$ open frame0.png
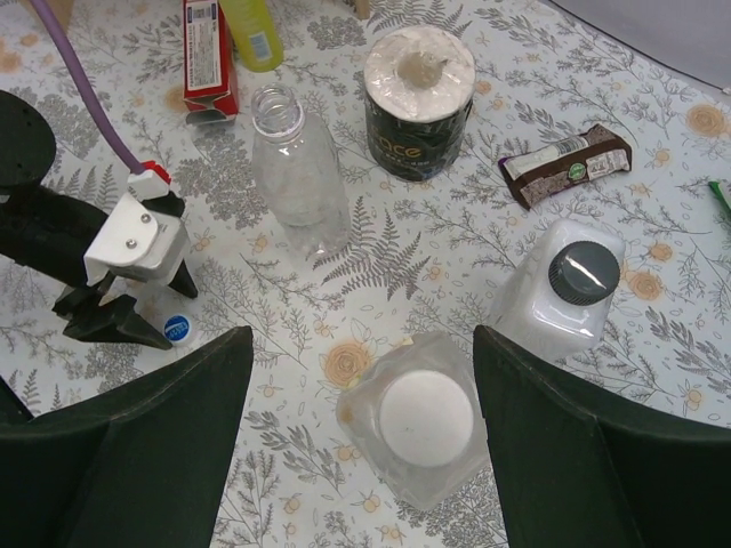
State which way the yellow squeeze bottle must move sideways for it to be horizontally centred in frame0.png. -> right
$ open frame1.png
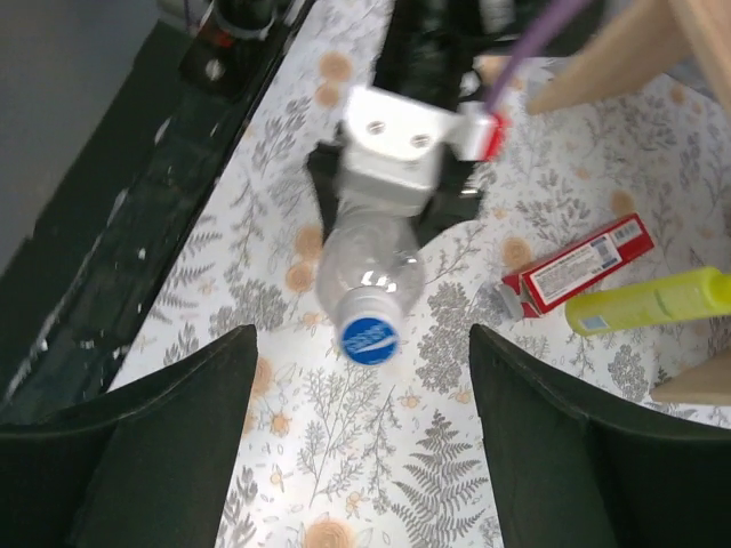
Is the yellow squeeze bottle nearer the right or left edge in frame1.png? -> right
